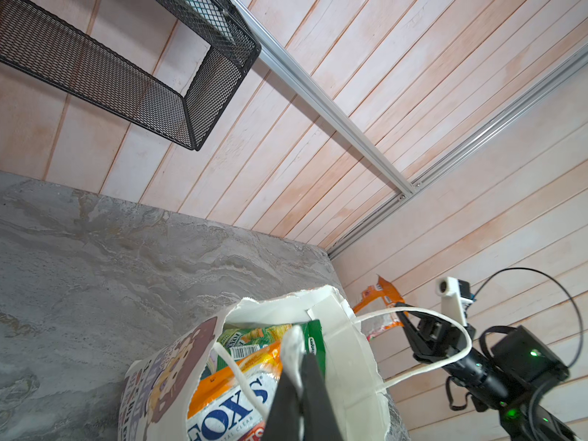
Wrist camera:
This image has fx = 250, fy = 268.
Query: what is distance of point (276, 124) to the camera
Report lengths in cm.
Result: About 49.7 centimetres
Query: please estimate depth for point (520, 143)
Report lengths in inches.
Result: About 26.7 inches
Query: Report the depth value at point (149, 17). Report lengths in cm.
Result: About 31.5 centimetres
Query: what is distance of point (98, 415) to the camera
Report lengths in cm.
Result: About 29.2 centimetres
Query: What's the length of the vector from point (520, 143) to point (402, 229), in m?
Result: About 0.385 metres
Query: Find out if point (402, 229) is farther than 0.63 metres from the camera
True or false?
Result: True
